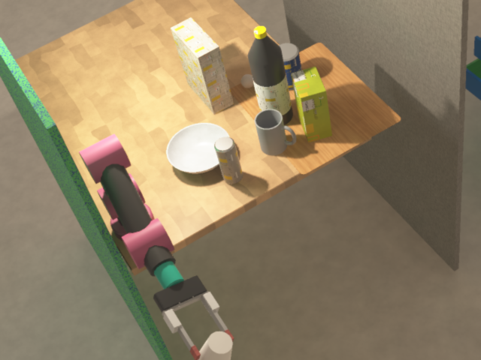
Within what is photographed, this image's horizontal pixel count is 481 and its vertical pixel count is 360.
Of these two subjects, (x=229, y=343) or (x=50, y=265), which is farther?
(x=50, y=265)

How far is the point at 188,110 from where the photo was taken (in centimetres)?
243.7

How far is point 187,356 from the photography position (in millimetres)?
2986

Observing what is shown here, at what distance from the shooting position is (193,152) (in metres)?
2.324

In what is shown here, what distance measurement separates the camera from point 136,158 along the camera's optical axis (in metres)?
2.353

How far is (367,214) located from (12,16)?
2.278m

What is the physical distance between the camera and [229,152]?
213.8 cm

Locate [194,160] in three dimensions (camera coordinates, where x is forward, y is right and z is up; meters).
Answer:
(2.304, -0.125, 0.052)

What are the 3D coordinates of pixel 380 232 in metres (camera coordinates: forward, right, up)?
(3.178, 0.522, -0.195)

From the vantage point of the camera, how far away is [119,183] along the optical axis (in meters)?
1.928

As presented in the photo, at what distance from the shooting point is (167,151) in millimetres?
2285

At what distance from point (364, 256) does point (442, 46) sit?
3.443 feet

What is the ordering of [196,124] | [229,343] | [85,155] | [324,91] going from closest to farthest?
1. [229,343]
2. [85,155]
3. [324,91]
4. [196,124]

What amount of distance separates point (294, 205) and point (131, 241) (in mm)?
1510

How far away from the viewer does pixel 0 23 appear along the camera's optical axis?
4422 millimetres

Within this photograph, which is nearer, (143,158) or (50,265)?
(143,158)

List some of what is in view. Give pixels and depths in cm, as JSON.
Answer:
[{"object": "bottle", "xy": [270, 75], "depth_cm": 218.6}, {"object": "bowl", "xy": [195, 148], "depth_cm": 233.3}]

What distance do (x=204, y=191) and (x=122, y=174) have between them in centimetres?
34.6
